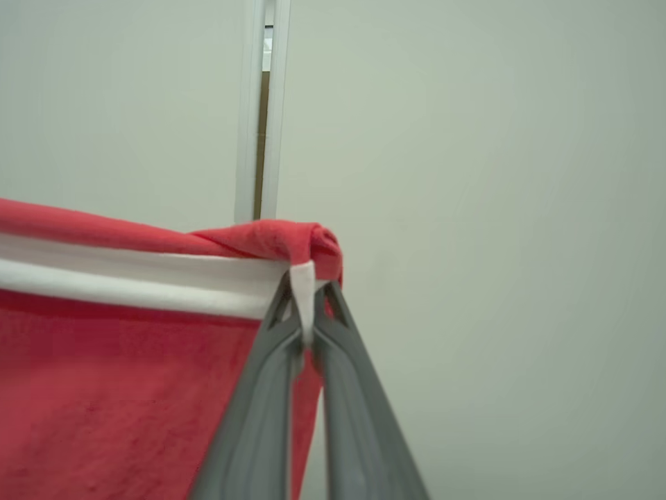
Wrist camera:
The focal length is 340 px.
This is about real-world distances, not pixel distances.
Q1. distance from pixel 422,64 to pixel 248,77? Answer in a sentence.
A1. I'd say 34.1cm.

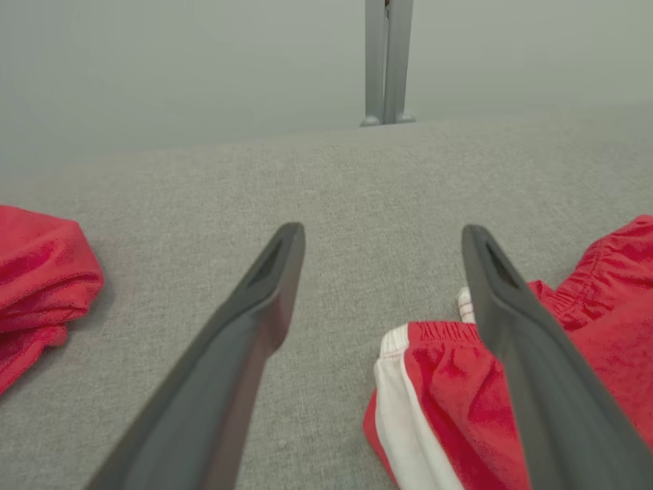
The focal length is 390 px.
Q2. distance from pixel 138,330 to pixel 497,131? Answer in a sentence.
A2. I'd say 35.7cm.

